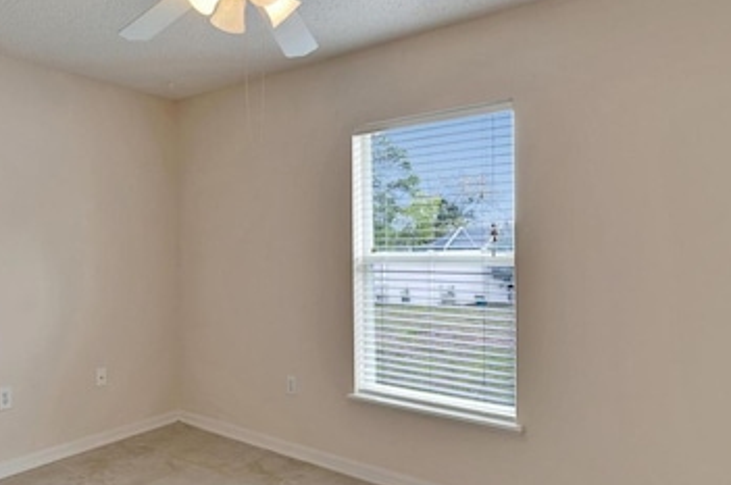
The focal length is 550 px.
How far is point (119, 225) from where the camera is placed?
141 inches

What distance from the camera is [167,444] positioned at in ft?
11.2

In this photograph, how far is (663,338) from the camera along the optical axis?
7.62 feet

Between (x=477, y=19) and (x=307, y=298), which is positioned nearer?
(x=477, y=19)

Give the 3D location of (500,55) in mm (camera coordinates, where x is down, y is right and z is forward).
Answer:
(-876, 612, 2670)

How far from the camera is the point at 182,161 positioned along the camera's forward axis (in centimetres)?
395

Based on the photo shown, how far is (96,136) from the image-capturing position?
342 centimetres

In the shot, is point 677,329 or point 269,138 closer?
point 677,329

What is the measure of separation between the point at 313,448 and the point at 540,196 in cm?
194

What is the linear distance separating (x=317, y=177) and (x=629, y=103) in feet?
5.36

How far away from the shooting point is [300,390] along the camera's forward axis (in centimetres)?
332

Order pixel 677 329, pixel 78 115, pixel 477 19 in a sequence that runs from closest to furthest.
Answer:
pixel 677 329 < pixel 477 19 < pixel 78 115

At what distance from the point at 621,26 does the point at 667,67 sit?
0.26 metres

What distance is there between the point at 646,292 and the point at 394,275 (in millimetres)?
1202

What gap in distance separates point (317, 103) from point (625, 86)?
1610 millimetres

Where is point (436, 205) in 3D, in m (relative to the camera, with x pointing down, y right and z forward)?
(-0.19, 0.35, 2.91)

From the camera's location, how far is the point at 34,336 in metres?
3.06

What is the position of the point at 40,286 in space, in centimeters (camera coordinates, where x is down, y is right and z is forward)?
(27, -198, 309)

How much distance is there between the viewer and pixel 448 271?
287 cm

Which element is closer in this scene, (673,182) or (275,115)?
(673,182)

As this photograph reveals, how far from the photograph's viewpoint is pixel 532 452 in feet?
8.46

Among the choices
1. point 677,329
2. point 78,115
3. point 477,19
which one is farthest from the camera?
point 78,115

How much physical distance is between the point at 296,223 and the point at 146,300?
1329mm
